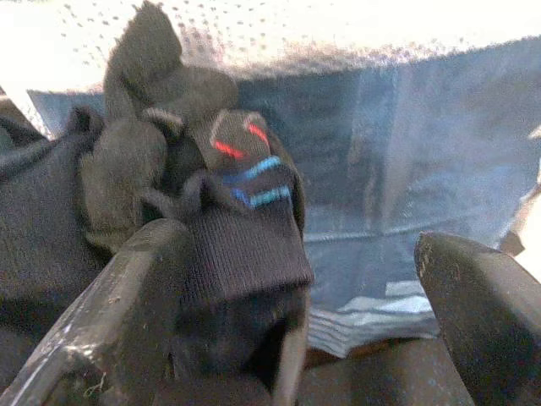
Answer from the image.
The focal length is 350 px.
Give the depth of point (x=372, y=287) relative to the camera.
452 millimetres
What depth does the camera see the dark sock at (x=244, y=227) at?
132 millimetres
Which of point (x=307, y=161) and point (x=438, y=210) is at the greater distance from the camera?
point (x=438, y=210)
How far is point (x=372, y=59) from me, looking through this camera?
219 millimetres
